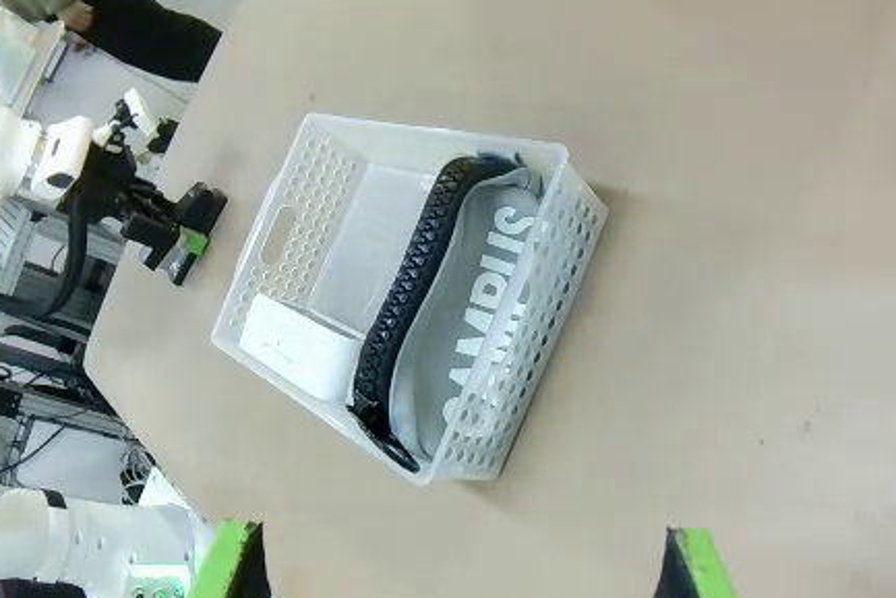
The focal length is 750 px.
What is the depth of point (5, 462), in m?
2.204
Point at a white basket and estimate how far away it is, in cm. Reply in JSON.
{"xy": [348, 191], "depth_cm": 65.3}
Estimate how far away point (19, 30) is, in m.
1.960
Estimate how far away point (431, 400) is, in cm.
43.6
